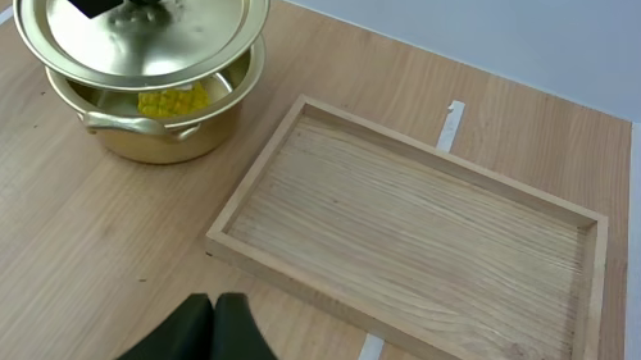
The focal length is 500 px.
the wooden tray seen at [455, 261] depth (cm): 36.0
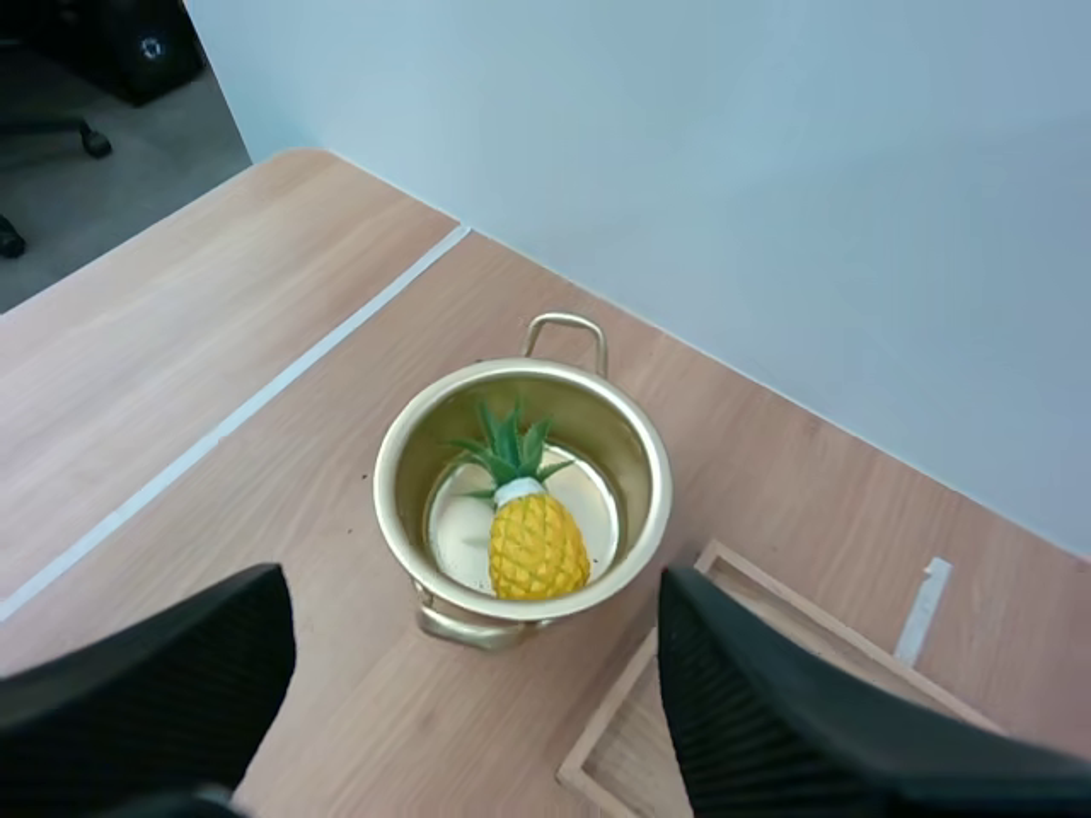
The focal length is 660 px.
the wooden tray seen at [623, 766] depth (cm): 34.3
